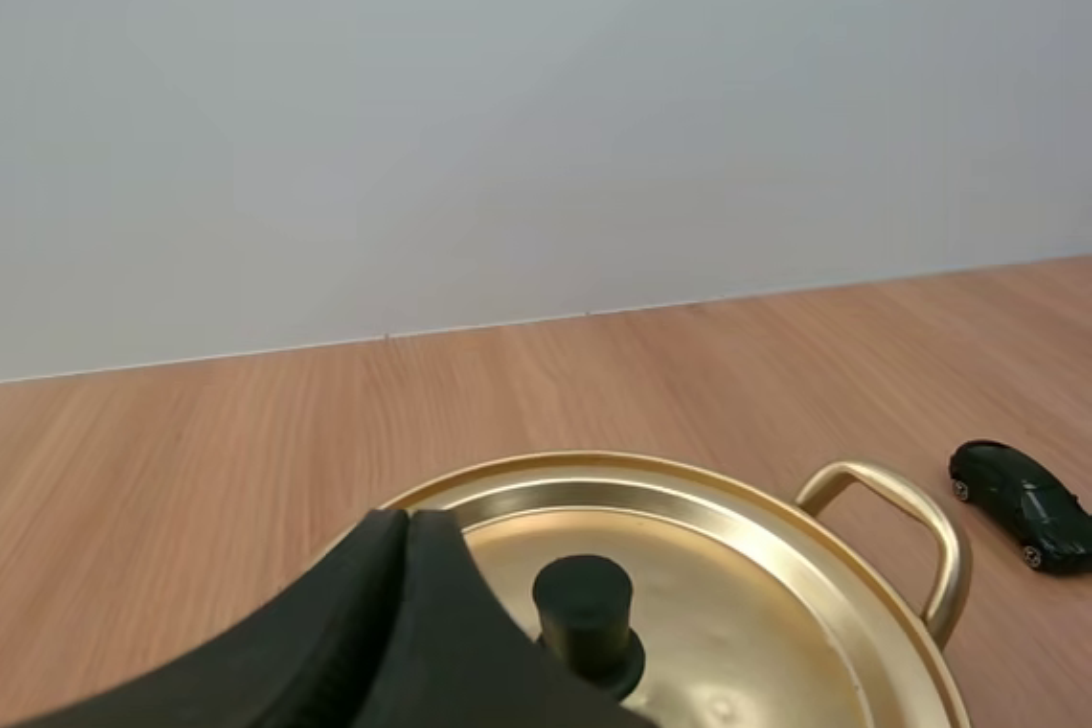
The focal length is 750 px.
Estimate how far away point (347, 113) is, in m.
0.426
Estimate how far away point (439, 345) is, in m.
0.486
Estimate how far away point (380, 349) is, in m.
0.489
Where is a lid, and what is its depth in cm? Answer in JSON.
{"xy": [748, 661], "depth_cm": 19.5}
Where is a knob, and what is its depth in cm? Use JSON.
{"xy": [585, 610], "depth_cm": 17.1}
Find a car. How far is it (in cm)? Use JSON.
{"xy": [1023, 502], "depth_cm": 29.5}
